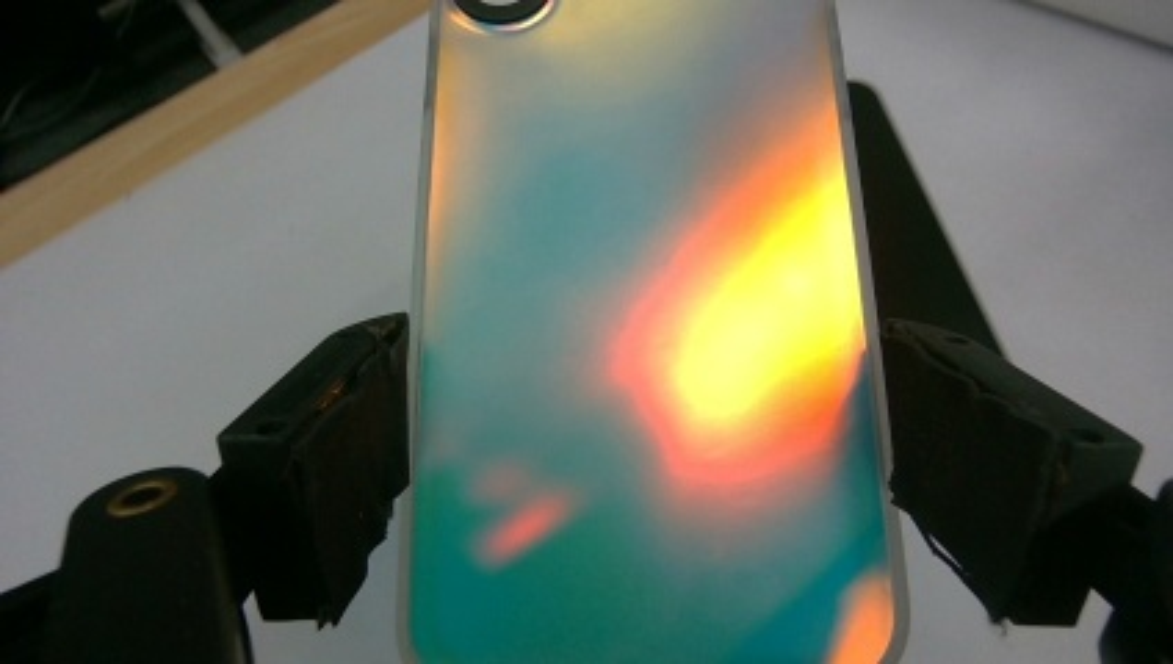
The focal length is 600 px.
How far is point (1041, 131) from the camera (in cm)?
24.4
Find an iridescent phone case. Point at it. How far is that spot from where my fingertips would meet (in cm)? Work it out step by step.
Where the fingertips would meet: pixel (641, 367), depth: about 11.2 cm
Iridescent phone case: pixel (651, 344), depth: about 8.2 cm
Ahead = object depth - fingertip depth = 8.2 - 11.2 = -3.0 cm
Right of the fingertips: about -0.1 cm
Down from the fingertips: about -0.5 cm
Straight-line distance = sqrt(ahead^2 + right^2 + down^2) = sqrt((-3.0)^2 + (-0.1)^2 + (-0.5)^2) = 3.0 cm
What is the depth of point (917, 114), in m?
0.258
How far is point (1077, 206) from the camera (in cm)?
22.4
